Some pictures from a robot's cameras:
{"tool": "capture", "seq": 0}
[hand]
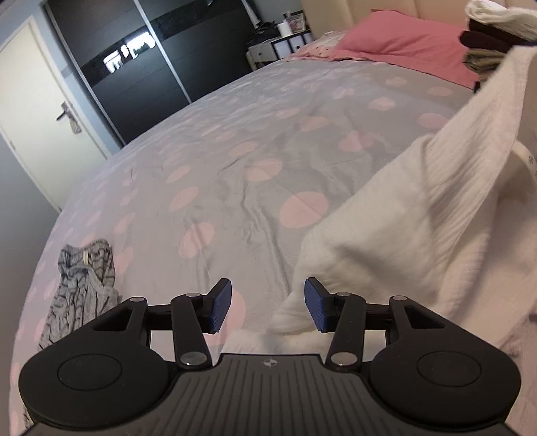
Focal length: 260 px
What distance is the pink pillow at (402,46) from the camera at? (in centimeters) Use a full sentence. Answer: Measured from the camera, the pink pillow at (402,46) is 67.4 centimetres away.
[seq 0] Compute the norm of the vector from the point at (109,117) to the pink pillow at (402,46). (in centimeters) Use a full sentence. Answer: The real-world distance between the point at (109,117) and the pink pillow at (402,46) is approximately 235.9 centimetres.
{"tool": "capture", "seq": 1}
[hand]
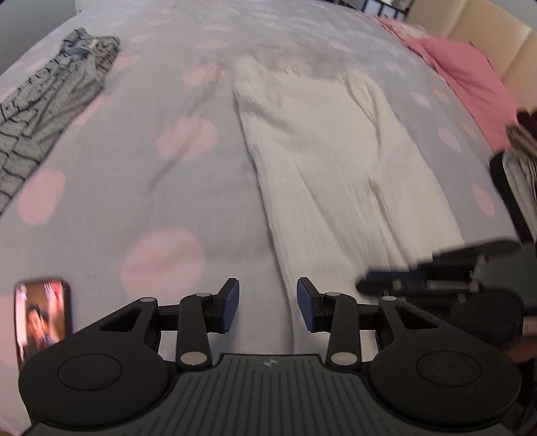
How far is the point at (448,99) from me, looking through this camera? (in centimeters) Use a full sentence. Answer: In camera coordinates, the point at (448,99) has a depth of 57.6 centimetres.
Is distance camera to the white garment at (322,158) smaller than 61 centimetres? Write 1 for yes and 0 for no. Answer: 1
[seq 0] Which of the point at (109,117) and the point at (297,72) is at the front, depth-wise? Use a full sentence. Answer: Between the point at (297,72) and the point at (109,117), the nearer to the camera turns out to be the point at (297,72).
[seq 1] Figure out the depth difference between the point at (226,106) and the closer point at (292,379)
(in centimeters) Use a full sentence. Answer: Behind the point at (292,379), at a greater camera distance, sits the point at (226,106), by 25.7 centimetres.
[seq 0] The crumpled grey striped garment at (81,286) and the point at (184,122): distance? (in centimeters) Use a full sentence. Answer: The straight-line distance between the crumpled grey striped garment at (81,286) and the point at (184,122) is 86.9 centimetres.
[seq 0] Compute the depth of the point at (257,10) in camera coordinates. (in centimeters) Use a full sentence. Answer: From where the picture was taken, the point at (257,10) is about 193.9 centimetres away.
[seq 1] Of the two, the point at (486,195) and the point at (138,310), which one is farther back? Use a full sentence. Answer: Between the point at (486,195) and the point at (138,310), the one lying at greater depth is the point at (486,195).
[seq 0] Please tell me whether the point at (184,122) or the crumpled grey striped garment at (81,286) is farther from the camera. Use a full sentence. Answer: Between the point at (184,122) and the crumpled grey striped garment at (81,286), the one lying at greater depth is the point at (184,122).
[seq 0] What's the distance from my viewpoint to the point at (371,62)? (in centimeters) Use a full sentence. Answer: The depth of the point at (371,62) is 81.2 centimetres.
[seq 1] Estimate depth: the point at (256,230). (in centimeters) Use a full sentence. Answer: Measured from the camera, the point at (256,230) is 22.9 centimetres away.
